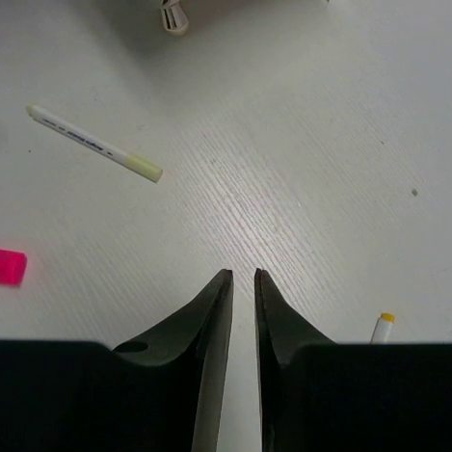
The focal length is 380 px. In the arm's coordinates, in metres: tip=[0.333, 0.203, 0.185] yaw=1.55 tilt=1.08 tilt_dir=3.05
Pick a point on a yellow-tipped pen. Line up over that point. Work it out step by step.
Yellow-tipped pen: at (382, 328)
Going straight down, the gripper lands at: (225, 294)
Gap right in the image ≈ 0.136 m
Gap up in the image ≈ -0.027 m
Image right, in the arm's axes = (cos(yaw), sin(yaw)) = (cos(1.55), sin(1.55)) = (0.021, 1.000)
Image up, in the arm's axes = (-sin(yaw), cos(yaw)) = (-1.000, 0.021)
Move = gap right * image right + gap up * image up = 0.136 * (0.021, 1.000) + (-0.027) * (-1.000, 0.021) = (0.030, 0.135) m
Goal = tip + move = (0.333, 0.203) + (0.030, 0.135) = (0.363, 0.338) m
Distance to move = sqrt(0.030^2 + 0.135^2) = 0.138 m
Lined up to begin with (within 0.02 m)? 0.138 >= 0.02, so no
